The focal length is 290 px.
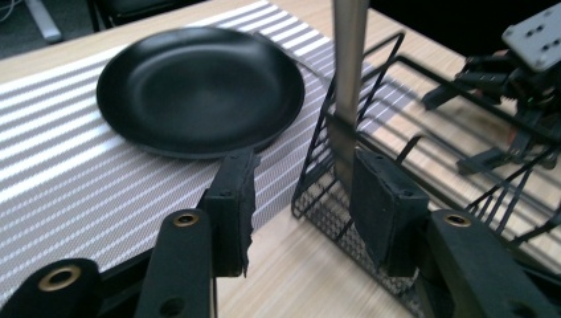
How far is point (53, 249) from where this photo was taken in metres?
0.21

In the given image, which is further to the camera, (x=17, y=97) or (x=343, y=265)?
(x=17, y=97)

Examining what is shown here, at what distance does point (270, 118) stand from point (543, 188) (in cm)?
29.1

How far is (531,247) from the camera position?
248 mm

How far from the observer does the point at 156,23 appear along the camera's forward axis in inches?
16.06

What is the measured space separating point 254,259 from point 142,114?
0.18m

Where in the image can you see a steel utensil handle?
(348, 65)

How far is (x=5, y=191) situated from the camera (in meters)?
0.24

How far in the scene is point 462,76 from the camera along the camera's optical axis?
32.1 cm

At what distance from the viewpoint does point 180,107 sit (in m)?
0.30

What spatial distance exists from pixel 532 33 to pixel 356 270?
9.62 inches

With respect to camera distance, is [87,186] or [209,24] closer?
[87,186]

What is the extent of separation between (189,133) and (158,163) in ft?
0.14

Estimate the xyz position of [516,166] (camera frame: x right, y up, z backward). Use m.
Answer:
(0.254, -0.008, -0.307)

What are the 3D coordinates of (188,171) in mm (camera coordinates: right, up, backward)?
(-85, -11, -265)

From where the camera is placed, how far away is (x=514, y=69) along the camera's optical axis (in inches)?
11.30

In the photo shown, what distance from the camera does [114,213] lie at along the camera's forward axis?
0.23 metres

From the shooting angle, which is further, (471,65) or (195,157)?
(471,65)
